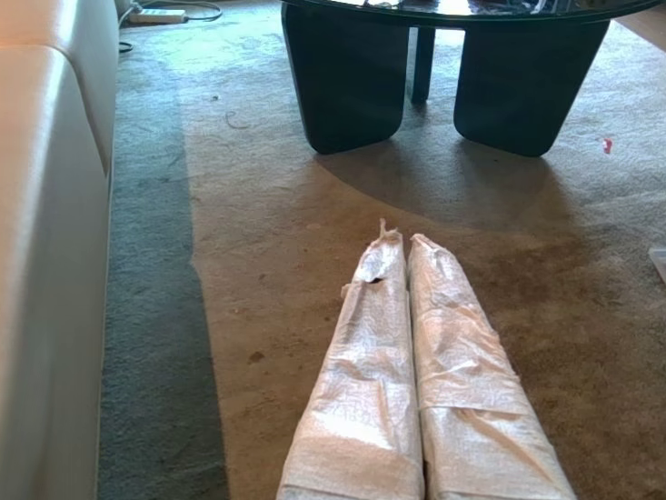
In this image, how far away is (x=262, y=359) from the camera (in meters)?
0.938

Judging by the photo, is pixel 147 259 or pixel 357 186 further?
pixel 357 186

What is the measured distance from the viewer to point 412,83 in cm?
158.9

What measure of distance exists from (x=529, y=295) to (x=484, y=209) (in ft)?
0.855

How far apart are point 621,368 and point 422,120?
2.745 feet

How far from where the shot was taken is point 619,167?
1.353m

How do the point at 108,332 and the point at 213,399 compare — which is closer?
the point at 213,399

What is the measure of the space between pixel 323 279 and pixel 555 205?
0.543 metres

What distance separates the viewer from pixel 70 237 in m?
0.642

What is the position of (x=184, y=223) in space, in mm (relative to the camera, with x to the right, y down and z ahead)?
(-300, -53, 1206)

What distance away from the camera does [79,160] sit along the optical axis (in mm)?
765

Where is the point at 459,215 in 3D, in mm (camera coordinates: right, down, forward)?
(264, -71, 1219)

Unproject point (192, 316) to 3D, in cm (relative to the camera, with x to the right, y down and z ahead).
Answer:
(-24.1, 11.6, 100.9)

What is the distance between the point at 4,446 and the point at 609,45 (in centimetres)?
204.4

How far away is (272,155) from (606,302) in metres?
0.800

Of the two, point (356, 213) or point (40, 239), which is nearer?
point (40, 239)

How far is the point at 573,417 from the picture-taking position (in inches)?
33.38

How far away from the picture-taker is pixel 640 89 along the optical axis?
166.2cm

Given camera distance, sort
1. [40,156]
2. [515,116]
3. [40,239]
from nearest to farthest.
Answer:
1. [40,239]
2. [40,156]
3. [515,116]

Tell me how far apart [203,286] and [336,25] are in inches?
23.06

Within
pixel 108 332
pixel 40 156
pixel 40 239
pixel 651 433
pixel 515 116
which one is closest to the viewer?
pixel 40 239

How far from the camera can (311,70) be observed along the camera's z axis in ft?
4.078

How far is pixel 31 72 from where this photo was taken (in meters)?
0.761
